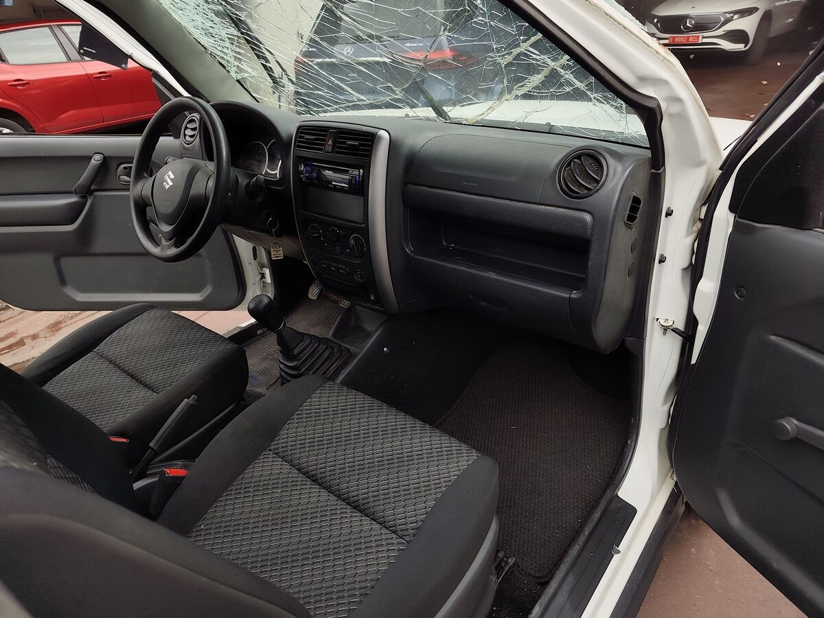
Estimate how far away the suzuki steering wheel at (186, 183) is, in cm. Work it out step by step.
Opposite edges: (179, 96), (177, 262)
Physical size ≈ 37.7 cm
Size in pixels = sqrt((179 - 177)^2 + (262 - 96)^2) = 166 px
Focal length ≈ 550 px
Depth = focal length * physical size / size in pixels = 550 * 37.7 / 166 = 124.9 cm
